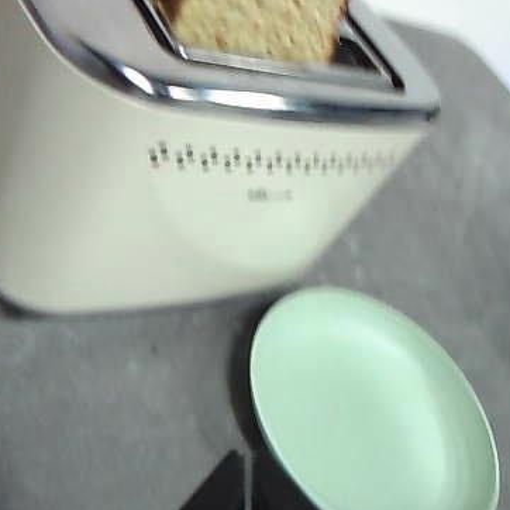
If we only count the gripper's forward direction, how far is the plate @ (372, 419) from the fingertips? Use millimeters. About 303 millimeters.
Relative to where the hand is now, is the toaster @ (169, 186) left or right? Left.
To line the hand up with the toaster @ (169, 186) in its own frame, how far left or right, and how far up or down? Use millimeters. 39 millimeters left, 21 millimeters up.
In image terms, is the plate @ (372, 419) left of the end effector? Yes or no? No.
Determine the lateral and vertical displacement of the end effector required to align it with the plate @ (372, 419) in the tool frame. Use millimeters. 89 millimeters right, 163 millimeters down.
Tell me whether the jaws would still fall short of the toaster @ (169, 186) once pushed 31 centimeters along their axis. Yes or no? No.
